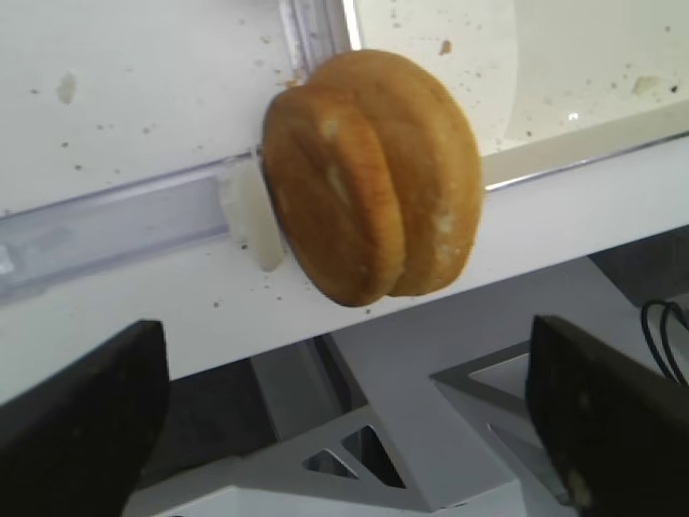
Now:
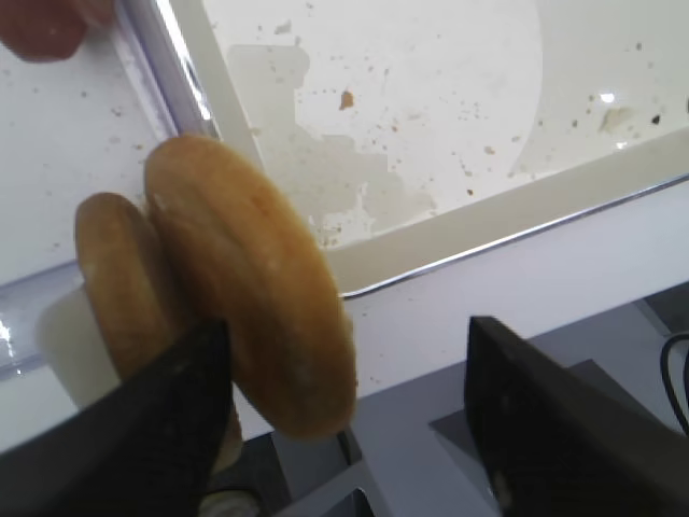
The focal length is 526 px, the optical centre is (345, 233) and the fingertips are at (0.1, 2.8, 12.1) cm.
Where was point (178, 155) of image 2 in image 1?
[359, 61]
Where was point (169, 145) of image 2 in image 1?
[347, 55]
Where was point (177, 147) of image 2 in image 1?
[355, 56]
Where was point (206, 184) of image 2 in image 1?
[395, 77]
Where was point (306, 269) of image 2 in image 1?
[465, 143]
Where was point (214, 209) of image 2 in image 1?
[398, 97]
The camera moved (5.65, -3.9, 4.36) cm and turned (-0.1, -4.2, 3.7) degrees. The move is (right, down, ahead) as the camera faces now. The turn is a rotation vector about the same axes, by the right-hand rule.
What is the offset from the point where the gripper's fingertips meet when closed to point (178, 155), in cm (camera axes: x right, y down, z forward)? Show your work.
Match in image 1: (359, 61)
Lens distortion: small
Without the rotation = (359, 61) rotated by (0.1, 4.2, -3.7) degrees = (386, 58)
Parallax in x = 386 - 178 = 208 px
Pixels from centre = 386 - 345 = 41 px
Depth = (focal length · move right - pixels from centre · move ahead) / parallax = (526 · 5.65 - 41 · 4.36) / 208 = (2971.9 - 178.76) / 208 = 2793.14 / 208 = 13.4 cm
Right of the camera = (x - centre x) · depth / focal length = (178 - 345) · 13.4 / 526 = -4.3 cm
Down from the camera = (y - centre y) · depth / focal length = (155 - 233) · 13.4 / 526 = -2.0 cm
From the fingertips = (right, down, depth) - fingertips = (-4.3, -2.0, 13.4) - (0.1, 2.8, 12.1) = (-4.4, -4.8, 1.3) cm
Between the fingers? no
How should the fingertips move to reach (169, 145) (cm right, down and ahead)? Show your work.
Match in image 1: (347, 55)
Lens distortion: small
Without the rotation = (347, 55) rotated by (0.1, 4.2, -3.7) degrees = (374, 53)
Parallax in x = 374 - 169 = 205 px
Pixels from centre = 374 - 345 = 29 px
Depth = (focal length · move right - pixels from centre · move ahead) / parallax = (526 · 5.65 - 29 · 4.36) / 205 = (2971.9 - 126.44) / 205 = 2845.46 / 205 = 13.9 cm
Right of the camera = (x - centre x) · depth / focal length = (169 - 345) · 13.9 / 526 = -4.7 cm
Down from the camera = (y - centre y) · depth / focal length = (145 - 233) · 13.9 / 526 = -2.3 cm
From the fingertips = (right, down, depth) - fingertips = (-4.7, -2.3, 13.9) - (0.1, 2.8, 12.1) = (-4.8, -5.1, 1.8) cm
Between the fingers? no
